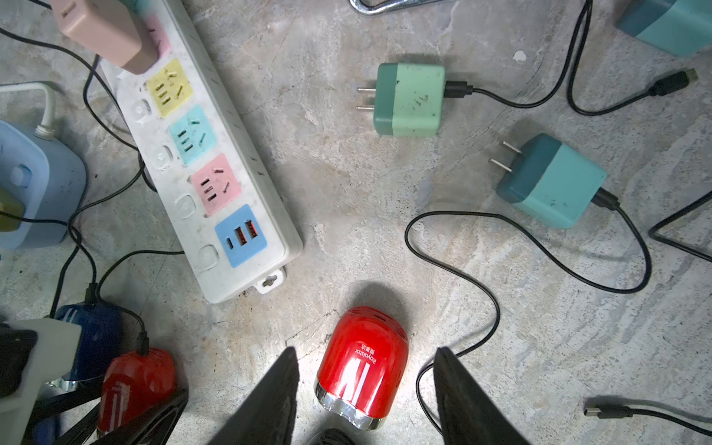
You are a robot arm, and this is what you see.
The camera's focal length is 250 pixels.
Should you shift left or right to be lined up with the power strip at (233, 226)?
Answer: left
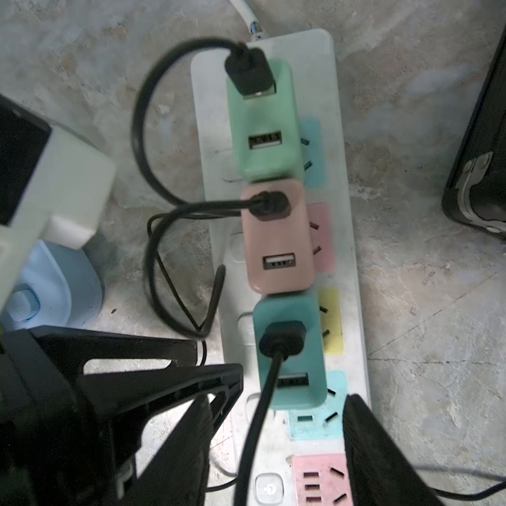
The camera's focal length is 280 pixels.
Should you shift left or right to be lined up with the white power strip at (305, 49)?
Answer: right
